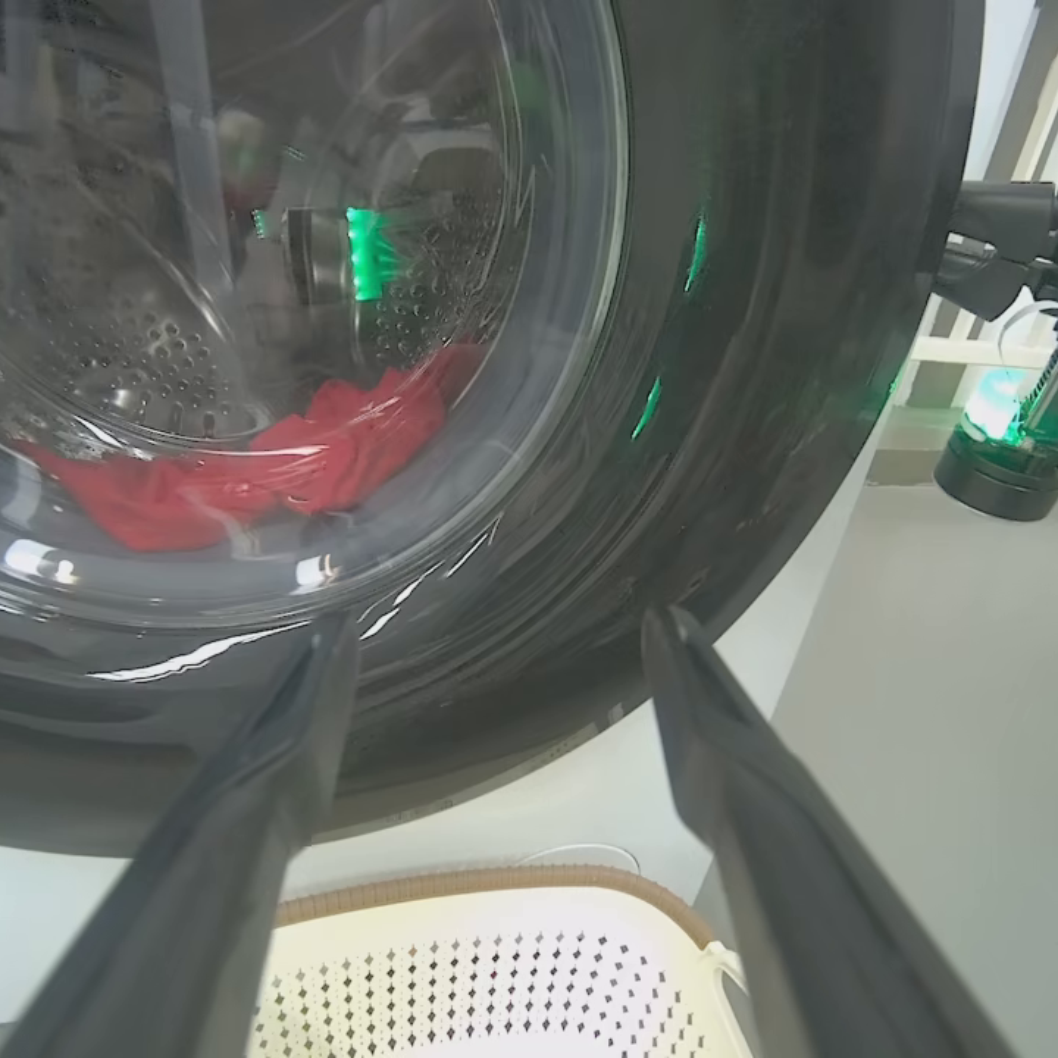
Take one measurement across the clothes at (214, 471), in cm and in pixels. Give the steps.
True size: about 16.7 cm
Edges: (81, 502), (443, 420)
Size in pixels = sqrt((443 - 81)^2 + (502 - 420)^2) = 371 px
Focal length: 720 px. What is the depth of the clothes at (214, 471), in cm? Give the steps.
Depth = focal length * true size / size in pixels = 720 * 16.7 / 371 = 32.4 cm
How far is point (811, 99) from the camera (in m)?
0.208
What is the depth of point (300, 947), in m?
0.376
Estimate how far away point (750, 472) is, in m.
0.268
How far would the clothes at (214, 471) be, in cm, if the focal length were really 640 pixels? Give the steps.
Depth = focal length * true size / size in pixels = 640 * 16.7 / 371 = 28.8 cm
